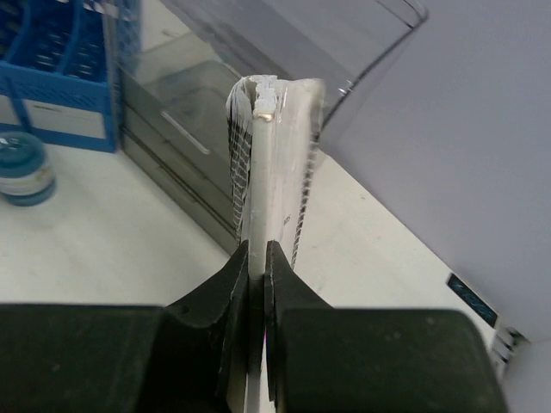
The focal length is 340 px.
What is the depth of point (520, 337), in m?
0.60
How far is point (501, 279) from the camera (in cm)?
56.4
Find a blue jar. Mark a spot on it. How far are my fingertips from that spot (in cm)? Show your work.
Where the fingertips would meet: at (261, 249), depth ≈ 14.9 cm
Blue jar: at (27, 180), depth ≈ 38.8 cm
Forward = object depth - fingertip depth = 38.8 - 14.9 = 23.9 cm
Right of the fingertips ≈ -28.2 cm
Down from the fingertips ≈ -5.3 cm
Distance = sqrt(forward^2 + right^2 + down^2) = sqrt(23.9^2 + (-28.2)^2 + (-5.3)^2) = 37.3 cm
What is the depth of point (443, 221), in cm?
57.6
